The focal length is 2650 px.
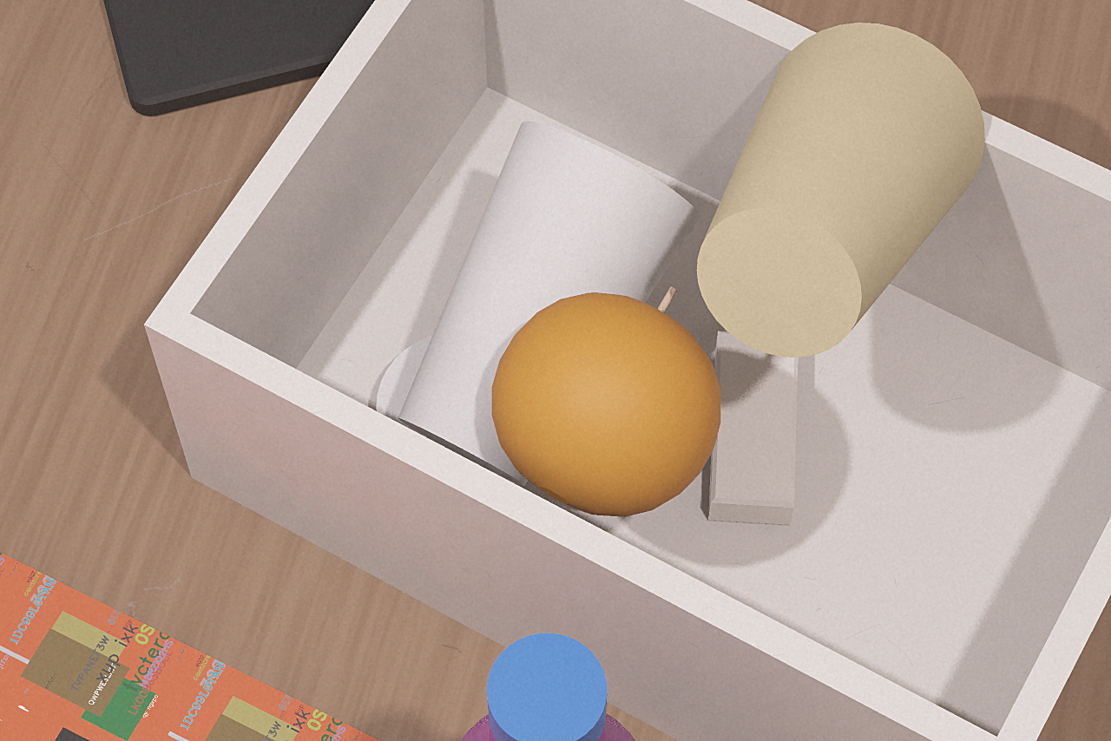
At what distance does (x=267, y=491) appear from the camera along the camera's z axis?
902 mm

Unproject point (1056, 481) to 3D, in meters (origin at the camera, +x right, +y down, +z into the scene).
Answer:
(0.176, 0.039, 0.931)

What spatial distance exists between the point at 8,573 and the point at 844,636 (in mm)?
285

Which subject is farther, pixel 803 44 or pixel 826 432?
pixel 826 432

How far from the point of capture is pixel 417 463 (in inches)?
31.74

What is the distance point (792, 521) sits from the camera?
0.92 m

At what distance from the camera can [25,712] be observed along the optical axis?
87.4 centimetres

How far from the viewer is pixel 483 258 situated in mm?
865

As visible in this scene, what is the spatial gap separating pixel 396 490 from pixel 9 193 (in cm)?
24.0

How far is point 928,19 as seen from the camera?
1018mm

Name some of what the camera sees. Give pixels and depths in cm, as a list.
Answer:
- block (753,436): 91.8 cm

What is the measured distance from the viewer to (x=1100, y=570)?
2.595 feet

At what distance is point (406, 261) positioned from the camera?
969mm

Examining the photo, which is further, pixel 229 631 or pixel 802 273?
pixel 229 631

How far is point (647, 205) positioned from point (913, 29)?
207 mm

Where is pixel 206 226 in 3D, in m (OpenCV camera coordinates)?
(-0.129, -0.053, 0.979)

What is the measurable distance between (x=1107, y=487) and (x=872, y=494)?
0.272ft

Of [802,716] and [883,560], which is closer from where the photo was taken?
[802,716]
